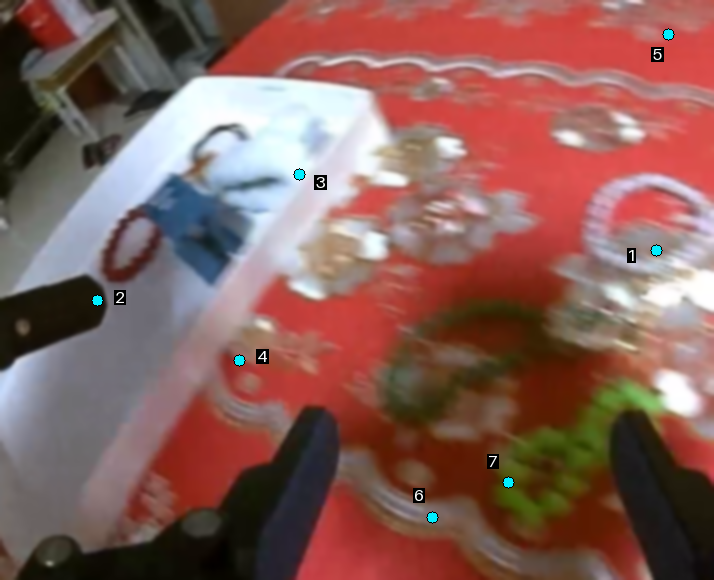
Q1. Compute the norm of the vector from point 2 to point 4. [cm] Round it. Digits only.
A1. 11

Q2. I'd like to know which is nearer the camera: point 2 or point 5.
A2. point 2

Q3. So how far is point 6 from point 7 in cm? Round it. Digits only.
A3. 3

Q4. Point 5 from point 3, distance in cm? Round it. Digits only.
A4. 26

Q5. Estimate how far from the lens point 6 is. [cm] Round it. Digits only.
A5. 19

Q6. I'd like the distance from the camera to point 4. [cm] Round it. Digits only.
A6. 27

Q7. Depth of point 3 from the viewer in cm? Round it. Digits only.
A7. 28

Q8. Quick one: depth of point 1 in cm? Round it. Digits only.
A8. 21

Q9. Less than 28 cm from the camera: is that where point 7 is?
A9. yep

